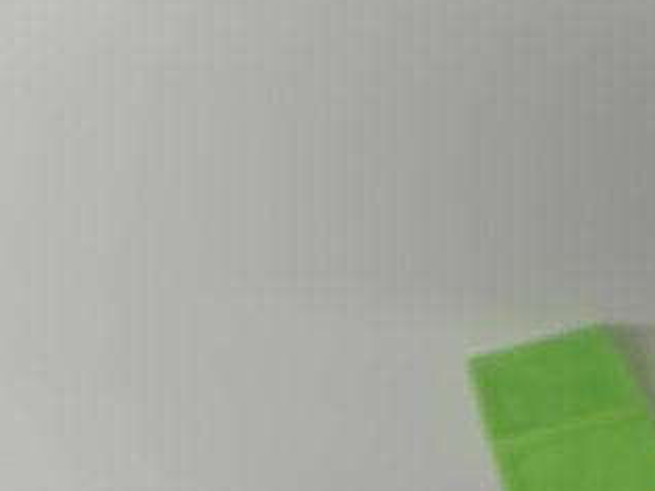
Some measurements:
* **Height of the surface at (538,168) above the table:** 0.0 in
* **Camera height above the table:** 14.0 in
